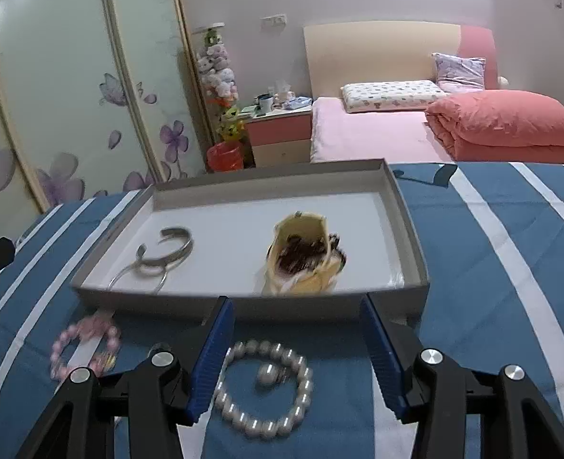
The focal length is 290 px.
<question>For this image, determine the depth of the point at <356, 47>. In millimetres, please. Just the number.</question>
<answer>1752</answer>
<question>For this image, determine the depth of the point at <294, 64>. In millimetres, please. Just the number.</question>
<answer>1941</answer>
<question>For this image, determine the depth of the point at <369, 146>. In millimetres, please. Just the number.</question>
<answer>1214</answer>
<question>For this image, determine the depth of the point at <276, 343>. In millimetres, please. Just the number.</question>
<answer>195</answer>
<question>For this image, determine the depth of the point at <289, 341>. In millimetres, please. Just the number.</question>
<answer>202</answer>
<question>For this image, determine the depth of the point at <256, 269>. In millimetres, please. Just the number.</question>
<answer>269</answer>
